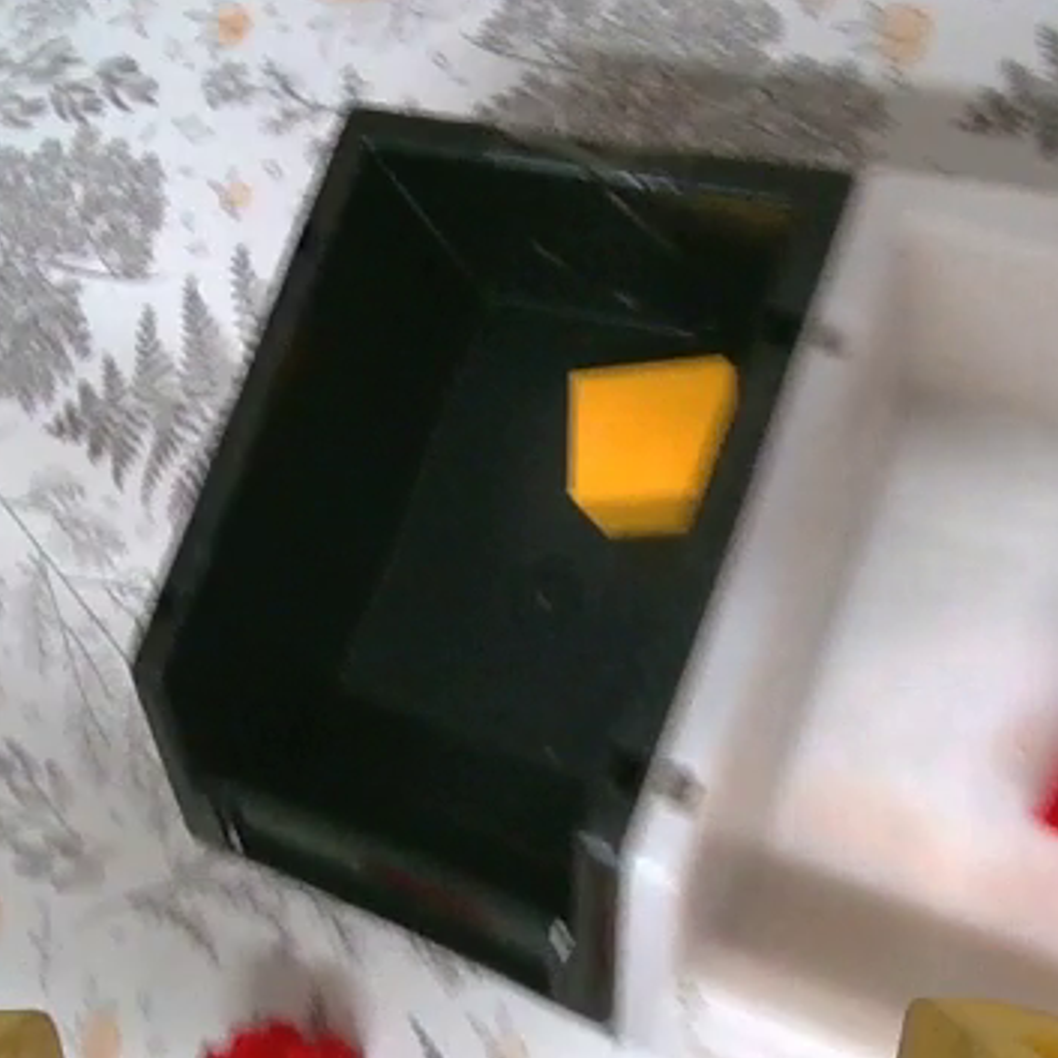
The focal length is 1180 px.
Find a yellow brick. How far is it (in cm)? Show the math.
Position in the image: (654, 442)
Opposite edges: (653, 364), (653, 534)
Size in the image = 534 - 364 = 170 px
Physical size ~ 4.3 cm
Distance = focal length * physical size / size in the image = 1180 * 4.3 / 170 = 29.8 cm
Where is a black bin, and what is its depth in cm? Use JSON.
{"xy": [400, 795], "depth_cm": 31.4}
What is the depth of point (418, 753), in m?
0.32
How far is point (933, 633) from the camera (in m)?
0.28
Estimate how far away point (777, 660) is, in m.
0.23
